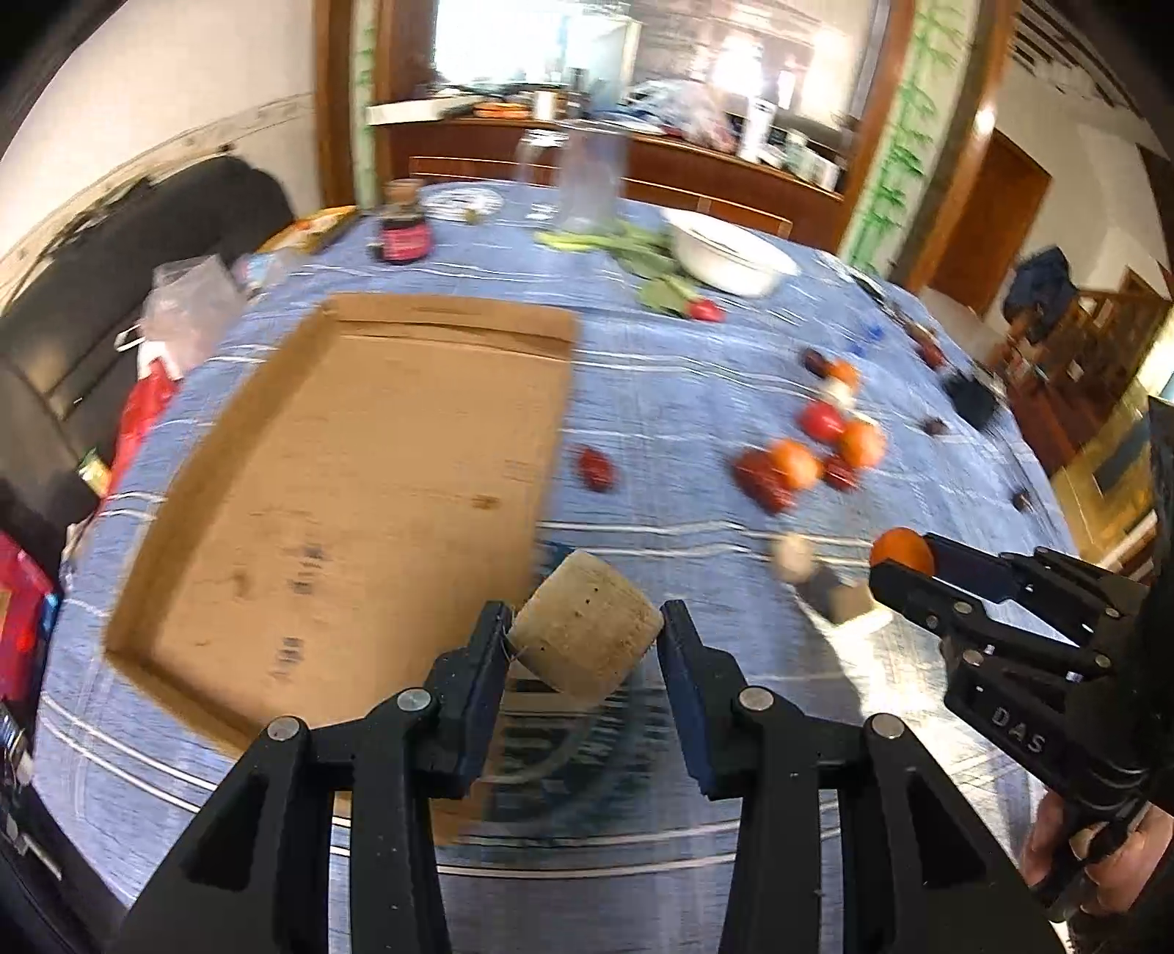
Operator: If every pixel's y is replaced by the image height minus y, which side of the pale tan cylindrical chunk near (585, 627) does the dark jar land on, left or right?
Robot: left
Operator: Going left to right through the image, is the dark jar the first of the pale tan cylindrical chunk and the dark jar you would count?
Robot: yes
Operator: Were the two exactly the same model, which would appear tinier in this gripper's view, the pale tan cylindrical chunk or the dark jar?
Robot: the dark jar
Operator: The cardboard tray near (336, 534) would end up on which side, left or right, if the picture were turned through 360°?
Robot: left
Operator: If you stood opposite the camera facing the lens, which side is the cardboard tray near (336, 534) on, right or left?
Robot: right
